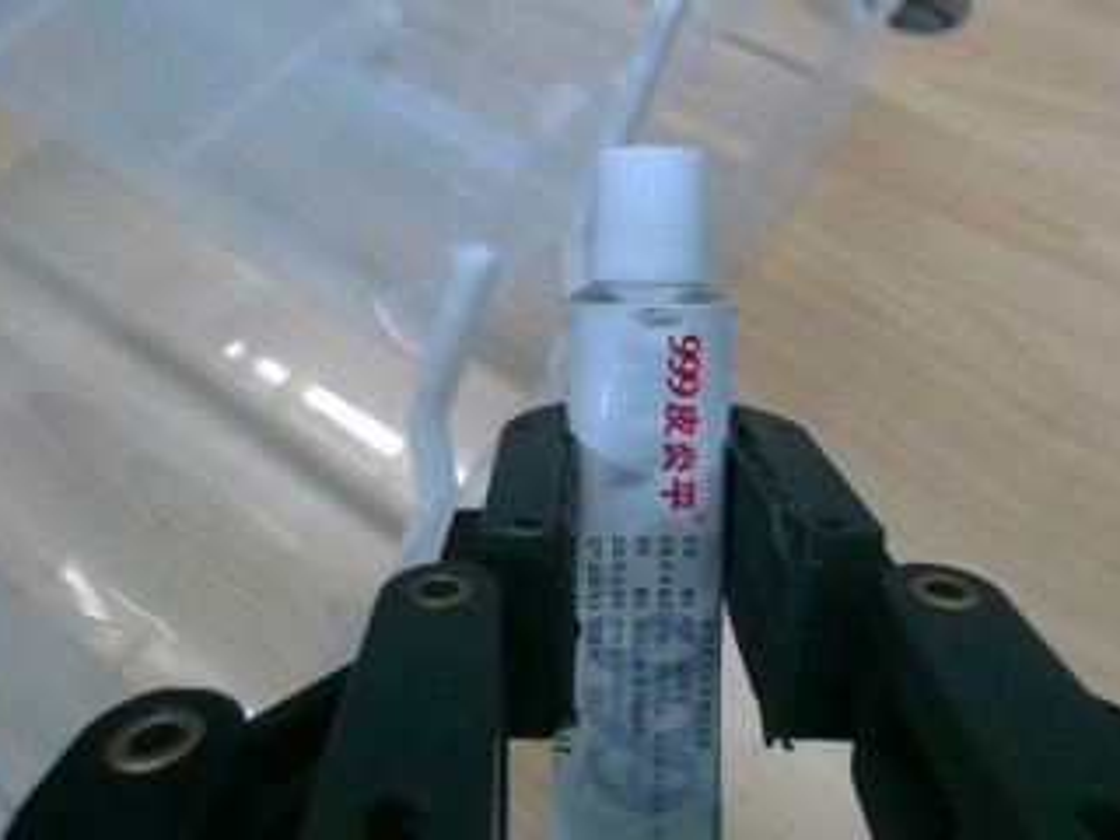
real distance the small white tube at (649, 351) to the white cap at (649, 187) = 2.0 cm
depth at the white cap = 9.2 cm
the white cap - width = 1.3 cm
